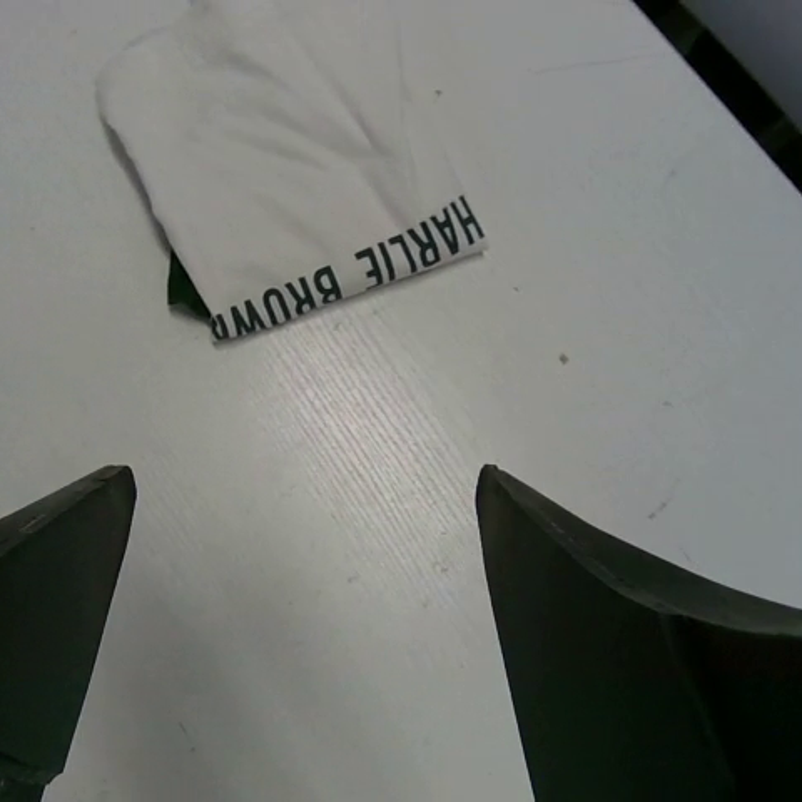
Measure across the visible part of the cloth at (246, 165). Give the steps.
Physical span ≈ 17.4 cm
Edge pixels: (153, 205), (408, 97)
Span in the image = √((408 - 153)² + (205 - 97)²) = 277 px
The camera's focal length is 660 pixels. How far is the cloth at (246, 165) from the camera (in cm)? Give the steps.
Distance = focal length · physical span / span in the image = 660 · 17.4 / 277 = 41.5 cm
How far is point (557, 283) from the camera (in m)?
0.437
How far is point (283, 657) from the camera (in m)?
0.387
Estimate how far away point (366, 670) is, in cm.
38.7
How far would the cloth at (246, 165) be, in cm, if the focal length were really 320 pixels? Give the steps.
Distance = focal length · physical span / span in the image = 320 · 17.4 / 277 = 20.1 cm
